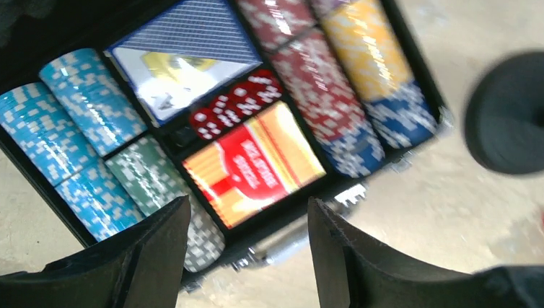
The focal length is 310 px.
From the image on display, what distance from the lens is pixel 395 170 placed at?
9.69 inches

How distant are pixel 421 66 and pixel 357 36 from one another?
0.057 meters

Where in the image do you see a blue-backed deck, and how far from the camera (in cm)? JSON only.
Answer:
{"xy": [185, 45], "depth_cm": 21.9}

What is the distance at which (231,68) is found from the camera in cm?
22.5

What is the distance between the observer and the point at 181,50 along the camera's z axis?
0.719 ft

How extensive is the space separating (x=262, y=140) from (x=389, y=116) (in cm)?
9.4

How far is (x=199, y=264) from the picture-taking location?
0.237 metres

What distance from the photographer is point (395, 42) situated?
0.717 ft

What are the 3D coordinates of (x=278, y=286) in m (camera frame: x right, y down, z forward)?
(0.007, 0.128, 0.299)

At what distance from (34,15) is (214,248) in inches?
7.81

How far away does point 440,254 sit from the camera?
0.305m

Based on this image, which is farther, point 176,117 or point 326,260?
point 176,117

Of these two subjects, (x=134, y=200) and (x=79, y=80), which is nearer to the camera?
(x=79, y=80)

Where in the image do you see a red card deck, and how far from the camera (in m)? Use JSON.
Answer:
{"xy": [257, 161], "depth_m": 0.241}

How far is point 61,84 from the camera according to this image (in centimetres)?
19.9

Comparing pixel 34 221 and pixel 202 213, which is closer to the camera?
pixel 202 213

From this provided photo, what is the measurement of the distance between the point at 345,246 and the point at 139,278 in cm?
5.8

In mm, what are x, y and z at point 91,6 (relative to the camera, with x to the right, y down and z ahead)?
(-118, -96, 197)

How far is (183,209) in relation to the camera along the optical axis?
13.1 cm
